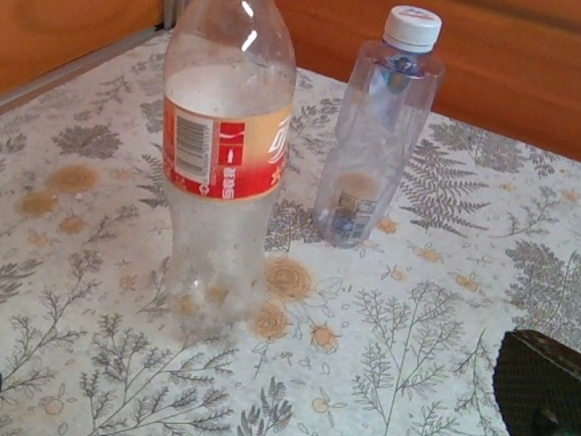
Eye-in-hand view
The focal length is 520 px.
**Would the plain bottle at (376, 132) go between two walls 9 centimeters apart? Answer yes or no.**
Yes.

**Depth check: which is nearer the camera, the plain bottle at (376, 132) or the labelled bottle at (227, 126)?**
The labelled bottle.

